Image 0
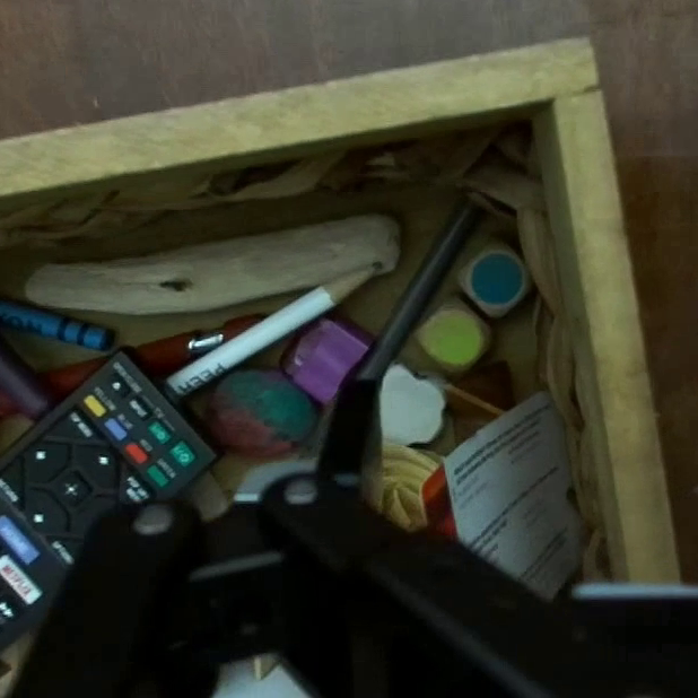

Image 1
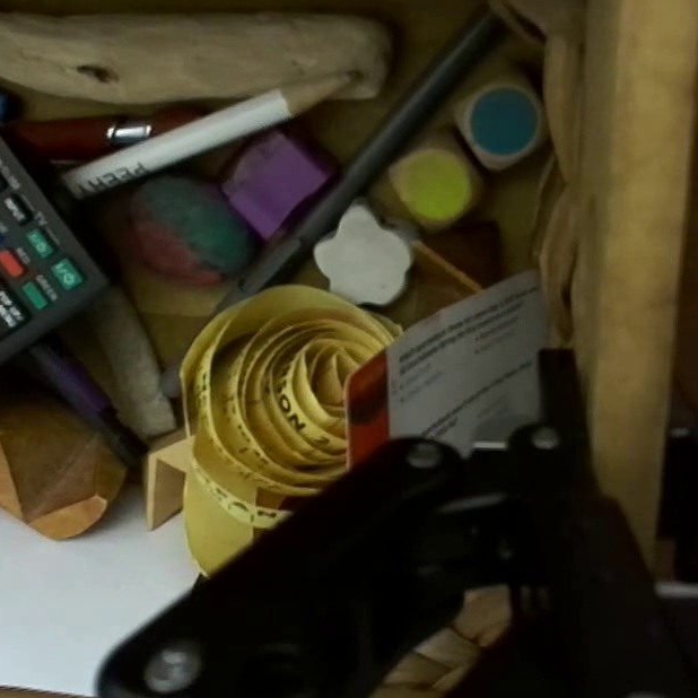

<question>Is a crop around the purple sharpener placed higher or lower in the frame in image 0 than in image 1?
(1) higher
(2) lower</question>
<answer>(2) lower</answer>
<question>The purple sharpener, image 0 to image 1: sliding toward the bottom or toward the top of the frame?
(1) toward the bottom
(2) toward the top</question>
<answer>(2) toward the top</answer>
